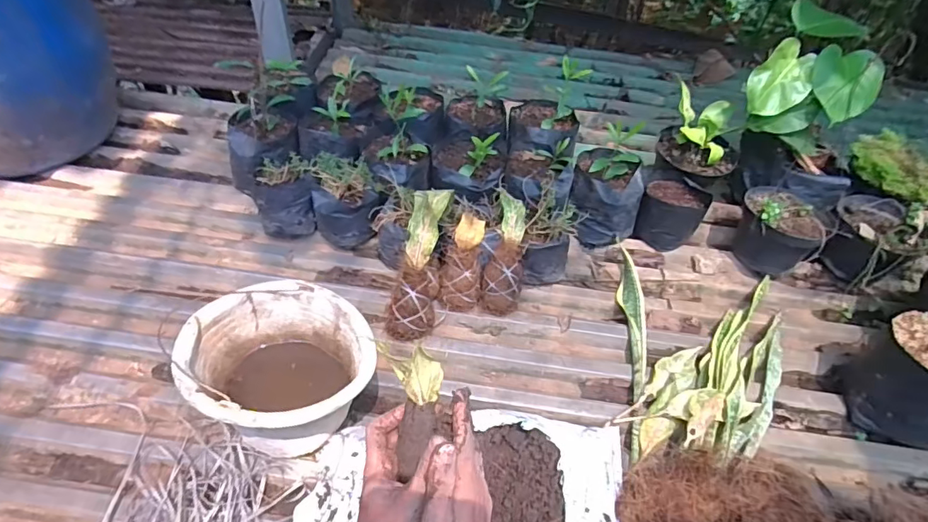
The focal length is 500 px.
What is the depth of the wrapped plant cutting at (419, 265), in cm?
88.5
